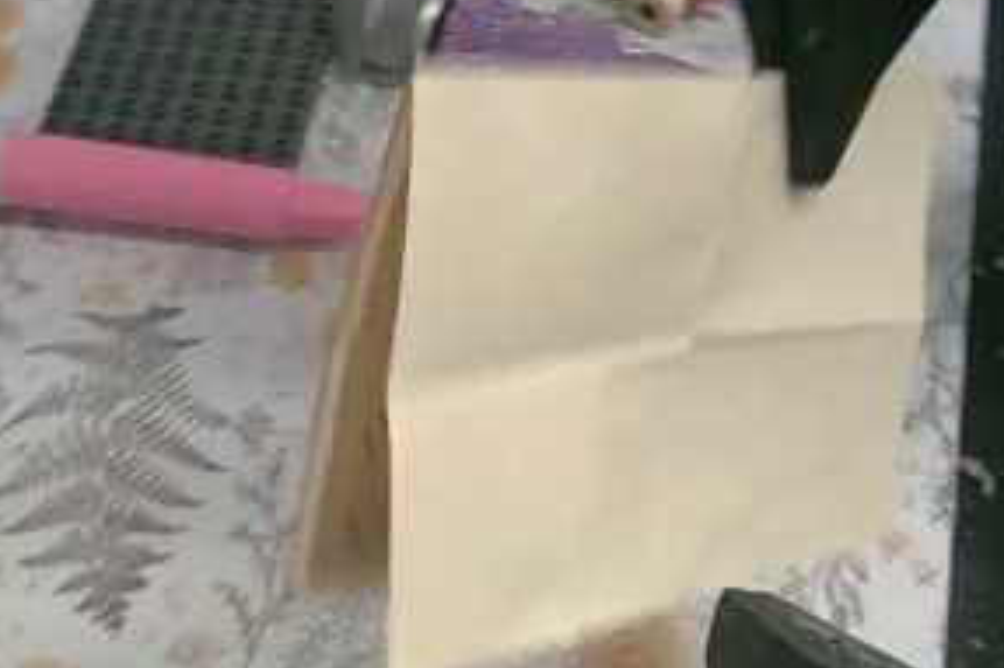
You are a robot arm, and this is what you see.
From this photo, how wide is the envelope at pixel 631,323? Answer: 12.7 centimeters
